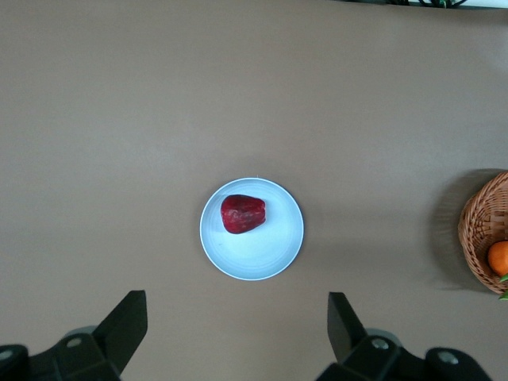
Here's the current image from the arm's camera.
Is it a mistake to try to cover the blue plate at (256, 254) with a cloth cut exactly to the outline of the dark red apple?
=> yes
When sorting by increasing size, is it an error if the dark red apple comes later than the blue plate at (256, 254)?
=> yes
